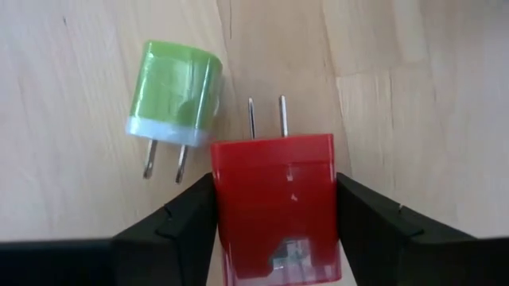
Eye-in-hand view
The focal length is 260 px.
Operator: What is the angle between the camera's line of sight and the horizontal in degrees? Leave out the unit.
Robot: 87
